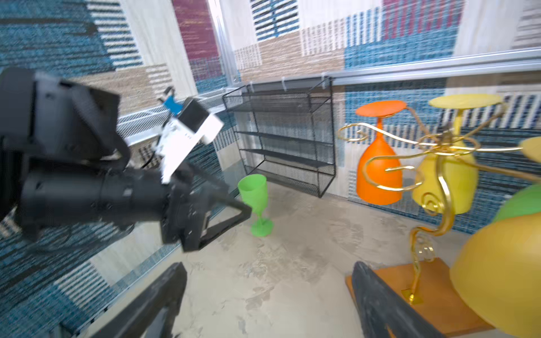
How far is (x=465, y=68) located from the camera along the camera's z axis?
1.140 ft

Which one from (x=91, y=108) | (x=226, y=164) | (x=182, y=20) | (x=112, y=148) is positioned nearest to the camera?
(x=91, y=108)

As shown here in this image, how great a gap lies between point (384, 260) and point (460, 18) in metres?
0.489

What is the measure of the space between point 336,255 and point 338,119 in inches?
14.45

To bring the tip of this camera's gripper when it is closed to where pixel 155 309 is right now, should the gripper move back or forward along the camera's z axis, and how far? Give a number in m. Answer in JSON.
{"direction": "back", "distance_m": 0.022}

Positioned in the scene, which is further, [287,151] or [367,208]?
[287,151]

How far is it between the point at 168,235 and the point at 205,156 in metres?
0.562

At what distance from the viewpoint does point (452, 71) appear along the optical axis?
35.7 cm

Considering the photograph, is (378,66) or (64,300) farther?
(64,300)

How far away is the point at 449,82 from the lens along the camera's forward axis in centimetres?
40.5

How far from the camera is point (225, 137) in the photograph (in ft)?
2.589

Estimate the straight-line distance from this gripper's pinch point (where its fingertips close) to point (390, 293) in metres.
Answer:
0.053

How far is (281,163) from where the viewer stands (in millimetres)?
786

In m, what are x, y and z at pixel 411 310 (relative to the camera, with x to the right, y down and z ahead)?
(0.050, 0.047, 0.066)

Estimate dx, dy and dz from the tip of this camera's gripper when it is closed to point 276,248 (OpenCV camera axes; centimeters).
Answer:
(2.6, 16.8, 45.1)

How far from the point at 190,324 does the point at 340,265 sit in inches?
14.40

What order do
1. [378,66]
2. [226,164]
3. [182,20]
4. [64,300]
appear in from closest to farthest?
[378,66] → [64,300] → [182,20] → [226,164]

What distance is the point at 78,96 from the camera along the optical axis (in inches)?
5.94

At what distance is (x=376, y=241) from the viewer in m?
0.505

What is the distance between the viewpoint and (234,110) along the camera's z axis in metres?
0.616

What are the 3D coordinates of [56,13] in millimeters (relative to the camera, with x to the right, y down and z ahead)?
(-441, -300, 397)

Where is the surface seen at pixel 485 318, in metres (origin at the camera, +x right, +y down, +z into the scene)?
(0.217, 0.141, 0.190)

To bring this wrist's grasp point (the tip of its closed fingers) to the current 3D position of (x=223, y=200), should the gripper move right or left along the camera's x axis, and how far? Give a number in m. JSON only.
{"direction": "left", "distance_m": 0.048}

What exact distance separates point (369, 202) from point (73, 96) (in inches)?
17.32

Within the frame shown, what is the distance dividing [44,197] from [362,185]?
1.428 feet

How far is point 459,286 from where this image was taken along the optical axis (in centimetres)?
21.9

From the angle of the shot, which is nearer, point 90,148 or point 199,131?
point 90,148
